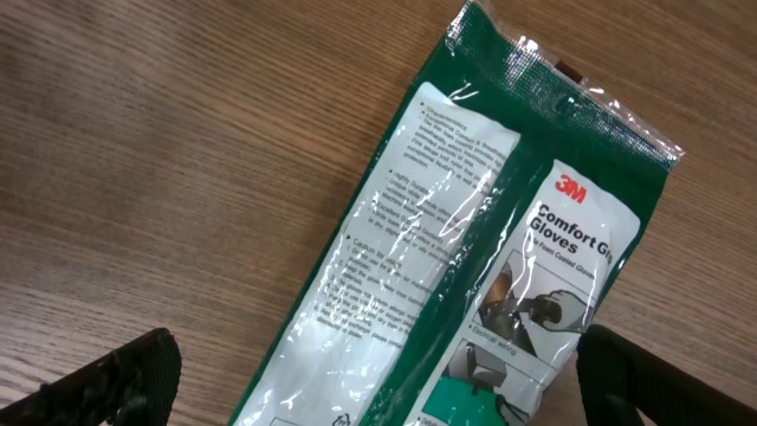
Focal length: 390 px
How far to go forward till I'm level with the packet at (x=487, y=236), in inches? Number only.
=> 3.2
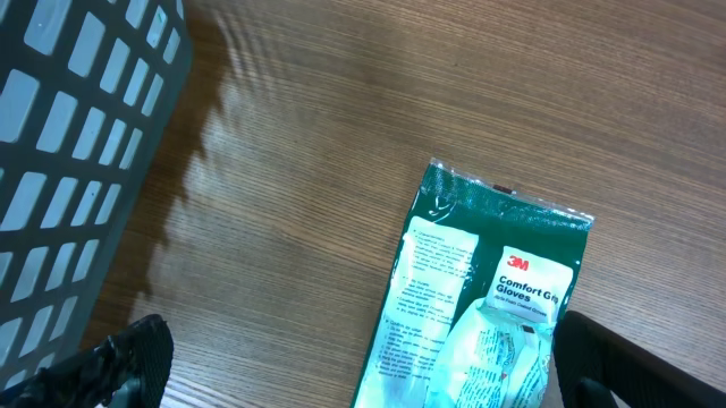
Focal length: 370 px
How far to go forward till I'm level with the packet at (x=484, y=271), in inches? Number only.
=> 5.9
